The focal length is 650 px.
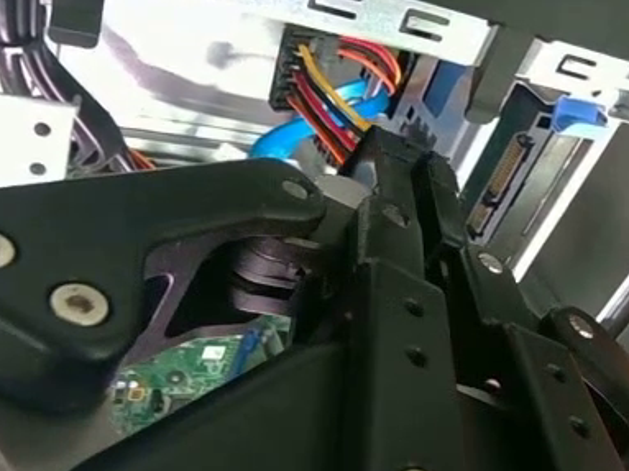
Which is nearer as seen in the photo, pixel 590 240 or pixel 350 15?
pixel 350 15

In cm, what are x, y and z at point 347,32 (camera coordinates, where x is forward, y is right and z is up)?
(13.8, 0.7, 4.4)

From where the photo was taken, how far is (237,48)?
0.316m

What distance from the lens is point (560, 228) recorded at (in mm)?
290

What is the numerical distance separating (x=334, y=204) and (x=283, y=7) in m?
0.042

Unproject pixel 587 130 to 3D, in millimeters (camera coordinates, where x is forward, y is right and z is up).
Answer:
(185, 80, 31)

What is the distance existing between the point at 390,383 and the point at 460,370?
0.120ft

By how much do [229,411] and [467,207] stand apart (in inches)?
6.14

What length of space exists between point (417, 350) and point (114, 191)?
46 millimetres

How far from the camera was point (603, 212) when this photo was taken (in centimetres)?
26.1

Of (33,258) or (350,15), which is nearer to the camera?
(33,258)

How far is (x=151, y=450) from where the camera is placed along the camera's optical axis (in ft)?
0.212

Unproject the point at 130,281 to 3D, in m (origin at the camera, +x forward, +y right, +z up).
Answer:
(0.078, -0.022, -0.005)

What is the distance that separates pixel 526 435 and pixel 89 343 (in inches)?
2.14

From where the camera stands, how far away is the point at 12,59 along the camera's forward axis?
0.513 ft

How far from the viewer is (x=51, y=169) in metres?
0.147

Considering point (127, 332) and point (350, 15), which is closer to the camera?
point (127, 332)

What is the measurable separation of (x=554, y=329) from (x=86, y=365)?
0.262 feet

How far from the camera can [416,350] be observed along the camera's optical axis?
0.274 feet

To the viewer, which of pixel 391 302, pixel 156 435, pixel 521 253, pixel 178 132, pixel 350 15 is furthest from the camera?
pixel 178 132

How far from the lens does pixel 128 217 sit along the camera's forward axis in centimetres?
8.8

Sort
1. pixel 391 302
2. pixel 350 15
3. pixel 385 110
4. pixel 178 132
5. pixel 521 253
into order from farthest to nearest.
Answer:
pixel 178 132
pixel 385 110
pixel 521 253
pixel 350 15
pixel 391 302

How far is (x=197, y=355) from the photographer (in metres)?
0.423
